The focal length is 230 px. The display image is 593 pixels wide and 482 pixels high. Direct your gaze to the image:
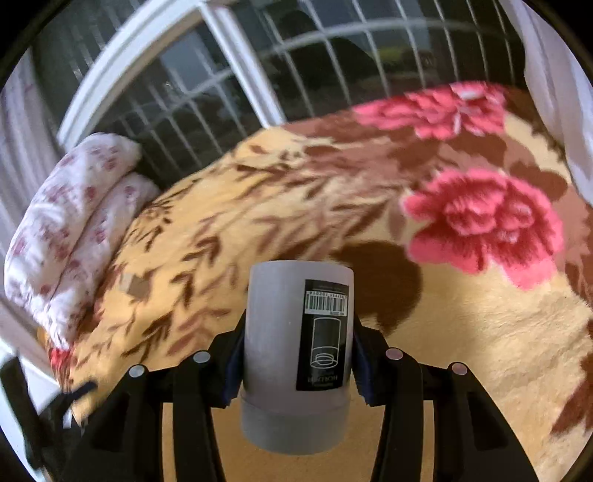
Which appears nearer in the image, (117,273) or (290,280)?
(290,280)

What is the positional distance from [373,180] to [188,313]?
0.28 meters

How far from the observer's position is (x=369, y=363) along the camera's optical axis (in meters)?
0.07

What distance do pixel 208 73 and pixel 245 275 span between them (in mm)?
622

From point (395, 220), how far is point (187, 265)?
268 mm

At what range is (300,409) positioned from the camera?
0.07 m

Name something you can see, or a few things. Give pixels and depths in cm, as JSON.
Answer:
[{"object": "grey cup", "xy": [297, 352], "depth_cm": 7.7}, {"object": "block", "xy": [135, 286], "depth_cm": 28.1}]

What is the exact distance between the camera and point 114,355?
229mm

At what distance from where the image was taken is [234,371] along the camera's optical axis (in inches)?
3.07

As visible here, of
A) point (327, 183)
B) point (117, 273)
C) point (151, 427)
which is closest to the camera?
point (151, 427)

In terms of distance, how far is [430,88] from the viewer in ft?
1.33

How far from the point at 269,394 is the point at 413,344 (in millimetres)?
119

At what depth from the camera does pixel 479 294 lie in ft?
0.46

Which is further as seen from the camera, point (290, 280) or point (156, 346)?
point (156, 346)

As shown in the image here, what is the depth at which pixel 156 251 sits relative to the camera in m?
0.36

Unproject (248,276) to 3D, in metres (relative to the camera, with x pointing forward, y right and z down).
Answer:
(0.244, -0.055, 0.021)

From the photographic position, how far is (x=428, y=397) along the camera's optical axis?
6.2cm

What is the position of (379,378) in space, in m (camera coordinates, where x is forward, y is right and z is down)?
(0.069, 0.028, 0.043)
